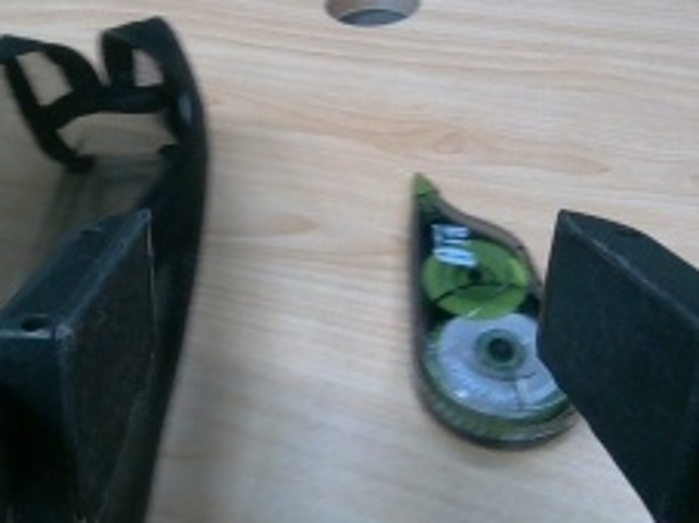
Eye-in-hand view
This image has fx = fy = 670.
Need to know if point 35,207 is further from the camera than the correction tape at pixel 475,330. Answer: Yes.
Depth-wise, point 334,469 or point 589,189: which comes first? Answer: point 334,469
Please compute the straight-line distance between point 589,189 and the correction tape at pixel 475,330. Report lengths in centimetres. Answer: 8.9
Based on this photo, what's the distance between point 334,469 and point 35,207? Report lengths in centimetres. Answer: 16.0
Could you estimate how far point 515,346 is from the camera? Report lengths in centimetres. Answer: 19.0
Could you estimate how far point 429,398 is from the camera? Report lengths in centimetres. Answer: 19.3
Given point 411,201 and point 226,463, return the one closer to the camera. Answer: point 226,463
